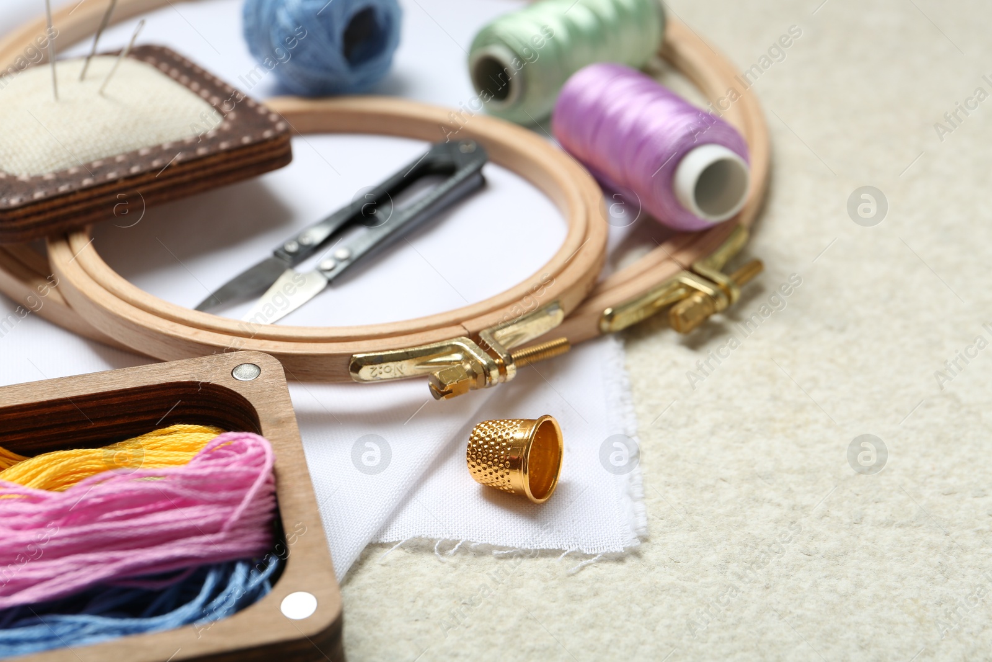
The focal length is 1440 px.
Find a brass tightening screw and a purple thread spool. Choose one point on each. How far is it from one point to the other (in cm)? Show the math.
Brass tightening screw: at (705, 302), depth ≈ 35.1 cm
Purple thread spool: at (653, 146), depth ≈ 36.4 cm
Difference in the image plane ≈ 4.1 cm
Depth difference = 36.4 - 35.1 = 1.3 cm
Distance = √(difference in the image plane² + depth difference²) = √(4.1² + 1.3²) = 4.3 cm
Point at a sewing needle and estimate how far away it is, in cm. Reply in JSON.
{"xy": [123, 54], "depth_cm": 37.5}
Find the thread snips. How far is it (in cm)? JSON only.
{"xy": [353, 243], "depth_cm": 35.9}
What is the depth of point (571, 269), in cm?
34.3
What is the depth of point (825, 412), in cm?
33.7
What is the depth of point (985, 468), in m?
0.33
